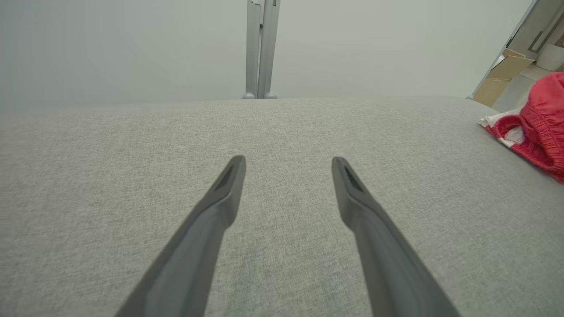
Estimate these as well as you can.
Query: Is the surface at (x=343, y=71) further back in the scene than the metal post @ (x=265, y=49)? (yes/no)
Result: Yes
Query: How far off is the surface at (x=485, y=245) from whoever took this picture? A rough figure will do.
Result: 0.17 m
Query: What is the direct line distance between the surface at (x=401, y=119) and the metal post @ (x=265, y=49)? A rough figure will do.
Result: 0.40 m
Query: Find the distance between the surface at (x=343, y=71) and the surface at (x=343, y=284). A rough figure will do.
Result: 0.66 m
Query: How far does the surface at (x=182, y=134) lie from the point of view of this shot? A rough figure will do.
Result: 0.23 m
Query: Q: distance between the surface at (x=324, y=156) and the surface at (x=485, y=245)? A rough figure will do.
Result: 0.16 m
